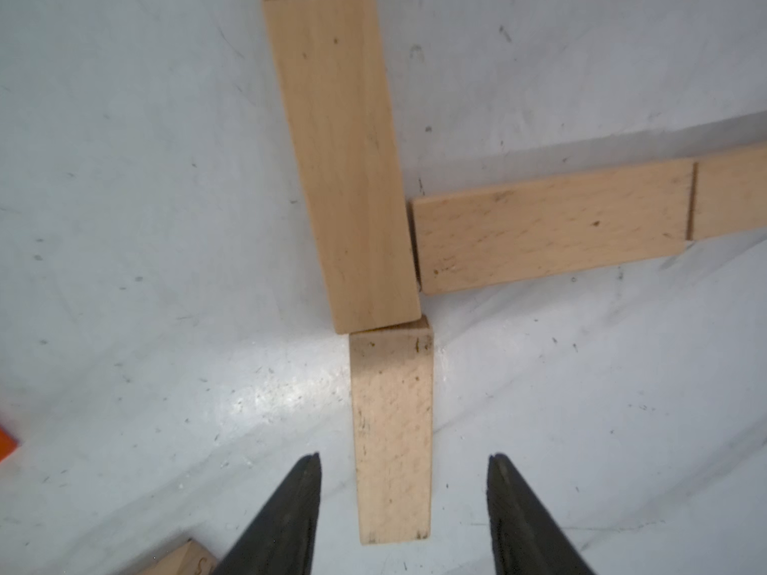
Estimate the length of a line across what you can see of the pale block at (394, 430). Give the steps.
Actual span ≈ 2.8 cm
Endpoints: (353, 432), (432, 429)
Span in pixels = √((432 − 353)² + (432 − 429)²) = 79 px
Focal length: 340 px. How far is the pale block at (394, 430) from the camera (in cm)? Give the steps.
Distance = focal length × actual span / span in pixels = 340 × 2.8 / 79 = 12.1 cm
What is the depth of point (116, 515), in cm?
13.6
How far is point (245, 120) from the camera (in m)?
0.102
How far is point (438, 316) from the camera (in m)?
0.126
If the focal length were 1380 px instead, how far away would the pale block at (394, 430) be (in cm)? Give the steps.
Distance = focal length × actual span / span in pixels = 1380 × 2.8 / 79 = 48.9 cm
